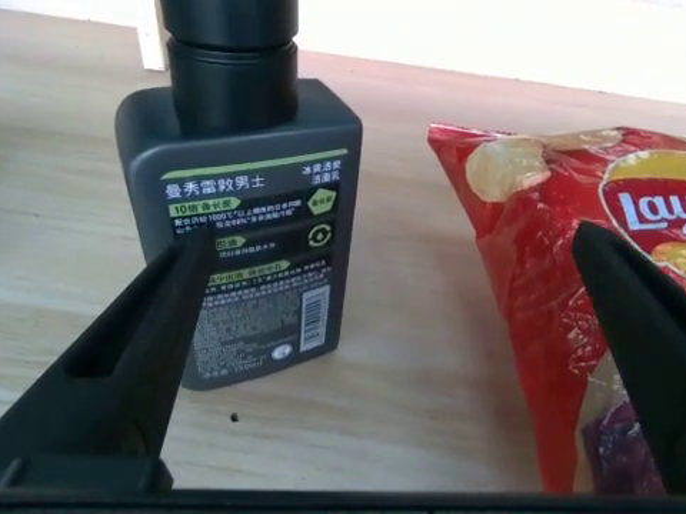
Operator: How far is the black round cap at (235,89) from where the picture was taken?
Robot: About 4.3 in from the camera.
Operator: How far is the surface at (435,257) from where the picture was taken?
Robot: About 9.3 in from the camera.
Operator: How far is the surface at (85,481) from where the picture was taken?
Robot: About 2.4 in from the camera.
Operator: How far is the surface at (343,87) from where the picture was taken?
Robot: About 14.6 in from the camera.
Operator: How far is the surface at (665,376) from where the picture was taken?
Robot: About 3.2 in from the camera.
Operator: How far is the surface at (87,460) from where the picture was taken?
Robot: About 2.5 in from the camera.
